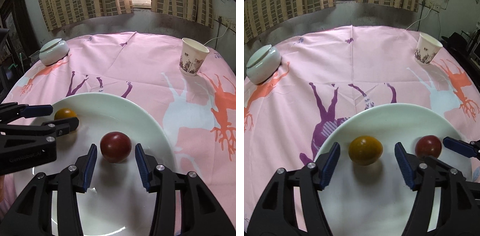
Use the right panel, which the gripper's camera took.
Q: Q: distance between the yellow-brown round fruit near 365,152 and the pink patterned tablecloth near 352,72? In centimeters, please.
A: 18.4cm
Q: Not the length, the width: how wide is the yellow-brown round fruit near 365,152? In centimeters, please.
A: Approximately 4.2cm.
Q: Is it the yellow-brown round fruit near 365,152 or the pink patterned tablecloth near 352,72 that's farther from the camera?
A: My answer is the pink patterned tablecloth.
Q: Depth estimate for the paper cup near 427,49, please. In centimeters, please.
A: About 22.4cm.
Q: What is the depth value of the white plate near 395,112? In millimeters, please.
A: Estimated at 162mm.
